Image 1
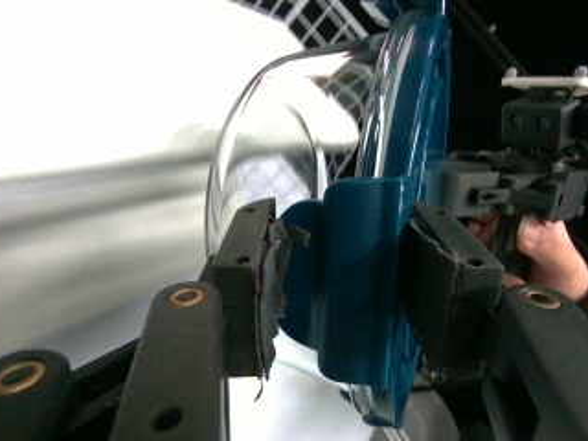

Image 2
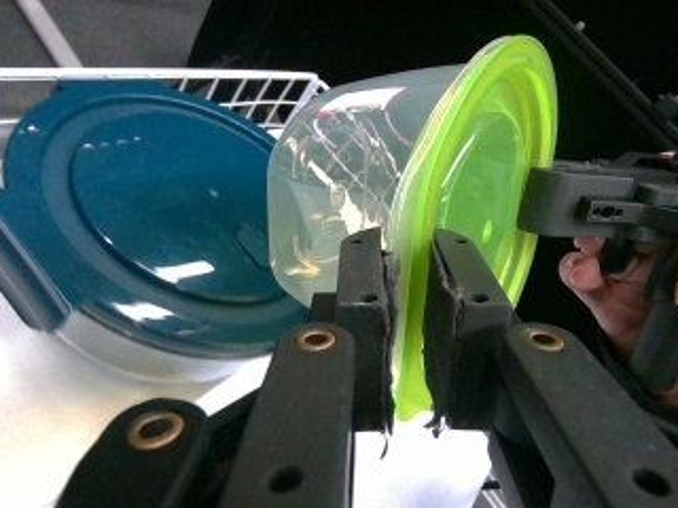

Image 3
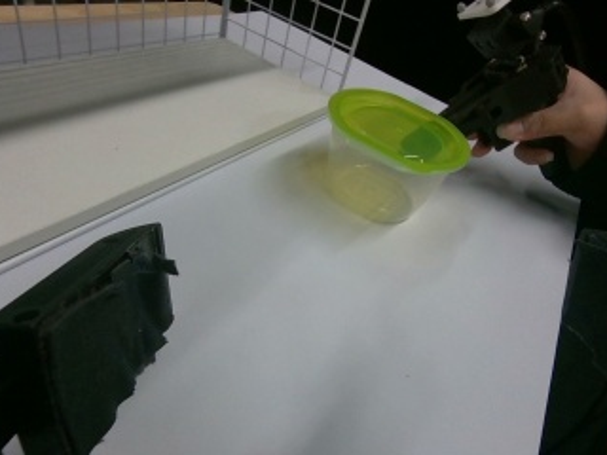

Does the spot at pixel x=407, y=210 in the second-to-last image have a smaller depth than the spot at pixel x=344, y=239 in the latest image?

yes

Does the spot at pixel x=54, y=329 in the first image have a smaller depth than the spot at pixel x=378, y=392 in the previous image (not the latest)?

no

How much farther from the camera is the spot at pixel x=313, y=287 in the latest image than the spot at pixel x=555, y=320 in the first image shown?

17.4 centimetres

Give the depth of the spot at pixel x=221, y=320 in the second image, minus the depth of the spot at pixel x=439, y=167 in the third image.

-7.8 centimetres

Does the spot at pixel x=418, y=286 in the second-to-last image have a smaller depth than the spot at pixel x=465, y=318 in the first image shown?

no

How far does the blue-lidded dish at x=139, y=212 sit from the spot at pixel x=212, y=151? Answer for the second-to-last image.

6.2 centimetres

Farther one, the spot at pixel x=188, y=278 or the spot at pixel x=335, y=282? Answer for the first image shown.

the spot at pixel x=188, y=278

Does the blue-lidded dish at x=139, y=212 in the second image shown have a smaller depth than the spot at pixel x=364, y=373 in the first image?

no

